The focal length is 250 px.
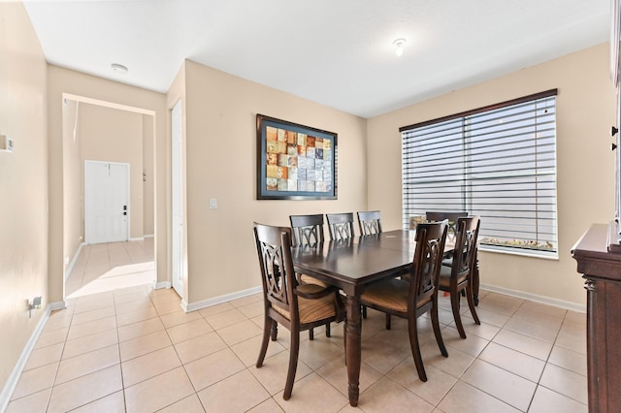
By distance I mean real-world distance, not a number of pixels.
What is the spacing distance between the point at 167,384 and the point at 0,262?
4.00 ft

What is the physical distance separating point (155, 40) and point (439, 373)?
3.52 m

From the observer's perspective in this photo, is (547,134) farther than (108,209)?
No

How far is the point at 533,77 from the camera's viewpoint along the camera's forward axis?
2803mm

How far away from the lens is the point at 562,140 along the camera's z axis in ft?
8.70

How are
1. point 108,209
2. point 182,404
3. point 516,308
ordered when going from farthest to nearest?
point 108,209 → point 516,308 → point 182,404

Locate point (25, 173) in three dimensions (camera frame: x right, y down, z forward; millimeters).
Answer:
(-2214, -260, 1979)

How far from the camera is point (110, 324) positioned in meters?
2.42

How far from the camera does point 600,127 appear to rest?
2.44 metres

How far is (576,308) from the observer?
256 cm

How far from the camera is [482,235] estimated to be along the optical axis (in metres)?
3.28

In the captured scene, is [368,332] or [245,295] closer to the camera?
[368,332]

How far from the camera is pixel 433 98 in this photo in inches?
144

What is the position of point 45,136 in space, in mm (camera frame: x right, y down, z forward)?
(-2660, -705, 2551)

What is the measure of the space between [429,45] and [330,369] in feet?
9.57

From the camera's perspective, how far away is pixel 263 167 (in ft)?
10.6

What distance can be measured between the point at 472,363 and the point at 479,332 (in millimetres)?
530

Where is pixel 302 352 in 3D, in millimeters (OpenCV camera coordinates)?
(-63, 1120, 1951)

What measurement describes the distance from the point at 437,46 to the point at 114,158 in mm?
7750

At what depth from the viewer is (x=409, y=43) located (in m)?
2.39

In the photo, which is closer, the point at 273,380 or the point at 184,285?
the point at 273,380

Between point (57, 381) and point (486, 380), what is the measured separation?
2.76 m

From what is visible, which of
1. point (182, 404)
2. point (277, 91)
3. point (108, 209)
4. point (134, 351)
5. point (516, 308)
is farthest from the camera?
point (108, 209)
